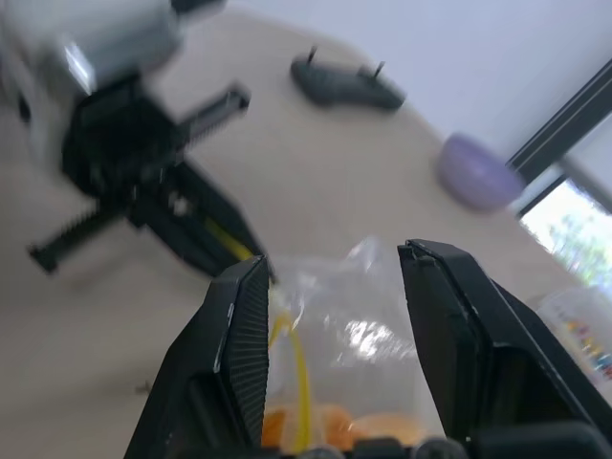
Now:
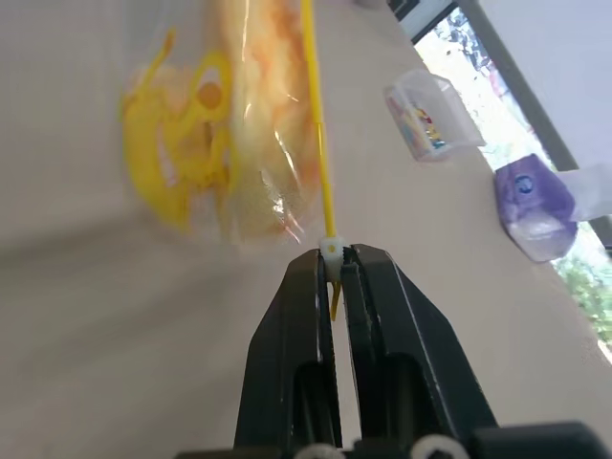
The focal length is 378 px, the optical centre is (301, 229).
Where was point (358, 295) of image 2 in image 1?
on the gripper
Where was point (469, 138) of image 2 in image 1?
out of view
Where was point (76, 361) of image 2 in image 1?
out of view
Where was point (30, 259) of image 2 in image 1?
out of view
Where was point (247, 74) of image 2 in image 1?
out of view
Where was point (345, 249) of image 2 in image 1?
on the gripper
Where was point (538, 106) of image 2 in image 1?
out of view
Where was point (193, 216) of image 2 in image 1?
out of view
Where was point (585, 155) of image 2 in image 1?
out of view
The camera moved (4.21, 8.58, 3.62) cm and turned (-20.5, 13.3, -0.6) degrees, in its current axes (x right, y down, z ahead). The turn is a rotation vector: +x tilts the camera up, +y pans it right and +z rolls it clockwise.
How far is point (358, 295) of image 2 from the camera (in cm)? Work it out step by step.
Match in image 1: it moves with the camera, so can't triangulate
Depth by eye: about 7.6 cm
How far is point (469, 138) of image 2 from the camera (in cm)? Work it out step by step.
Match in image 1: out of view, so can't triangulate
Depth by eye: about 46.6 cm
